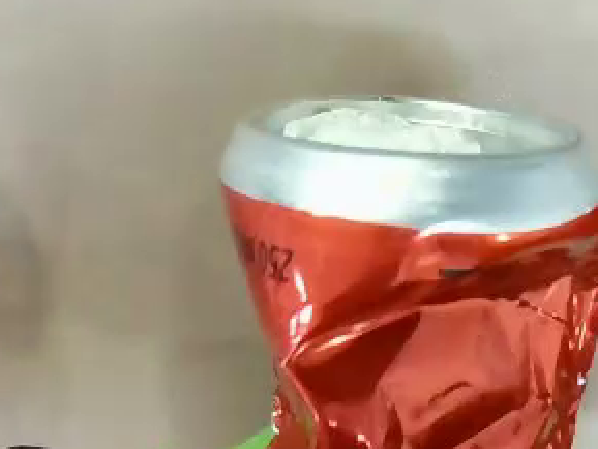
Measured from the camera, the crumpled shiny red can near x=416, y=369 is 0.087 meters away.
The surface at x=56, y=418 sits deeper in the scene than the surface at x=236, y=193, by 0.061 meters.
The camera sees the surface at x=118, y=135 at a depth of 0.137 meters.
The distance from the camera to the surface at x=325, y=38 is 0.133 meters.
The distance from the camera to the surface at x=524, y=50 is 0.134 meters.
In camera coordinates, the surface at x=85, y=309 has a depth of 0.147 meters.
